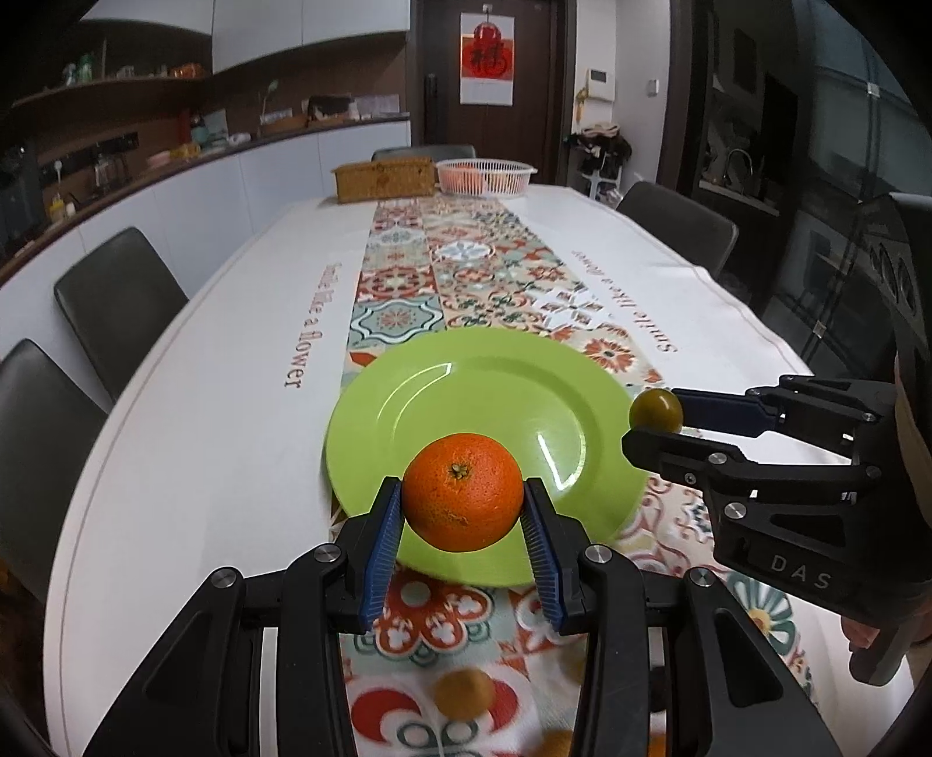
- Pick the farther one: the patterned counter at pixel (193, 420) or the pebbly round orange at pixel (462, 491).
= patterned counter
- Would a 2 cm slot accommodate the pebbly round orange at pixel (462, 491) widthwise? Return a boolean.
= False
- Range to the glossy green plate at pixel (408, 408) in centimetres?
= 26.4
